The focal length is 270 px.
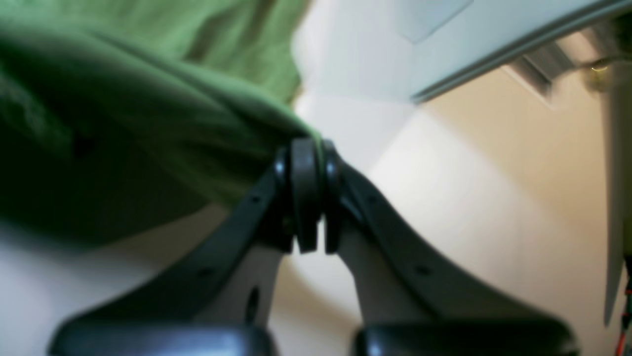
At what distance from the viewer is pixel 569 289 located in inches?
23.78

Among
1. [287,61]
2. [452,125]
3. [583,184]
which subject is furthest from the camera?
[583,184]

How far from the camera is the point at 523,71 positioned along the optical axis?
0.633 m

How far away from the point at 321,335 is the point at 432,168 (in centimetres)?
28.1

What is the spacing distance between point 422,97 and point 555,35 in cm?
17.0

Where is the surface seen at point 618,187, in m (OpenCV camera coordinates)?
(1.027, 0.030, 0.902)

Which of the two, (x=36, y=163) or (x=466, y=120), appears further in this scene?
(x=466, y=120)

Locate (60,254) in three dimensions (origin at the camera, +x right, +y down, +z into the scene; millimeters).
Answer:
(-186, 55, 193)

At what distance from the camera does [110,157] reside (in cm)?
20.3

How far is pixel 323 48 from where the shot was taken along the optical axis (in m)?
0.335

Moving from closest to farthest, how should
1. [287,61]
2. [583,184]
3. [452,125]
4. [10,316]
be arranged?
[10,316] → [287,61] → [452,125] → [583,184]

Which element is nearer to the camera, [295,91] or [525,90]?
[295,91]

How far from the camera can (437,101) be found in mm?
442

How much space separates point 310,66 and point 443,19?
0.771 ft

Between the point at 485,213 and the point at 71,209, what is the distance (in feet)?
1.804

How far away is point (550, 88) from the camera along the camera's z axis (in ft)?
2.308

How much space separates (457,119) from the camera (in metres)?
0.466

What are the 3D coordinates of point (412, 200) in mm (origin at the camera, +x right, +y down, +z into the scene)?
(136, 31, 385)

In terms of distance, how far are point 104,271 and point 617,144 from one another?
146.6cm

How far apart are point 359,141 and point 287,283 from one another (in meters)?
0.189

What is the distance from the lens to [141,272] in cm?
21.2

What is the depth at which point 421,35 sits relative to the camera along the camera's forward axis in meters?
0.435

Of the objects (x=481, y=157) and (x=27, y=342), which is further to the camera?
(x=481, y=157)
